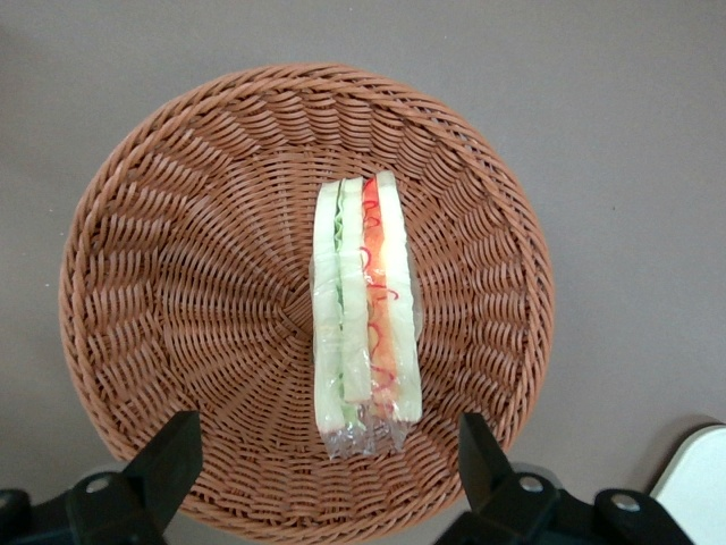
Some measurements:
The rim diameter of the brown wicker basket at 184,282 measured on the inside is 27.2cm.
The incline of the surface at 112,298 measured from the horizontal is 58 degrees.
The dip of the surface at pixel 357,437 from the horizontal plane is 11 degrees.
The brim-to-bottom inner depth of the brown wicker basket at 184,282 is 4.4cm.
